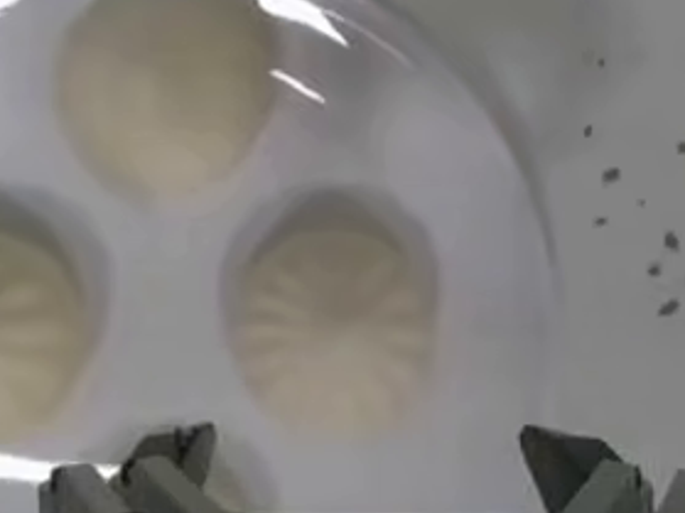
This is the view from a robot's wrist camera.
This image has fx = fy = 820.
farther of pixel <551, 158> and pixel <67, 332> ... Pixel <551, 158>.
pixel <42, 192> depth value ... 312mm.
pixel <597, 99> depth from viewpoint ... 351mm.
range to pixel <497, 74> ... 345mm.
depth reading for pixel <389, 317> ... 333mm.
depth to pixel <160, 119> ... 308mm.
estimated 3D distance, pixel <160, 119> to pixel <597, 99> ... 185mm.
